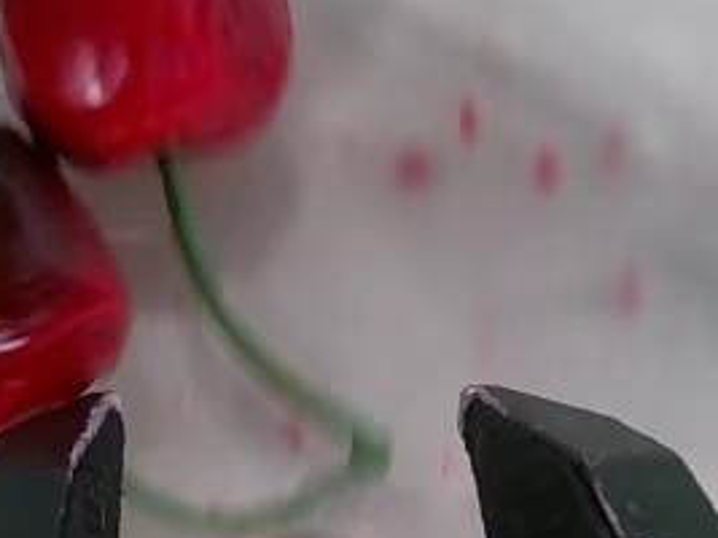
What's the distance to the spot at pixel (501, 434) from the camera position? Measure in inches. ~3.7 inches
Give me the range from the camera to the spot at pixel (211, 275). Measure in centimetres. ~11.9 centimetres
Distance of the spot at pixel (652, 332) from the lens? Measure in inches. ~5.2 inches
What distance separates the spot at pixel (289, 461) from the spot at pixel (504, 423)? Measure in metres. ~0.035 metres
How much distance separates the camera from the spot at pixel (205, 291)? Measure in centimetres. ~11.9 centimetres
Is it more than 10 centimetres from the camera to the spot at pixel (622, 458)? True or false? False
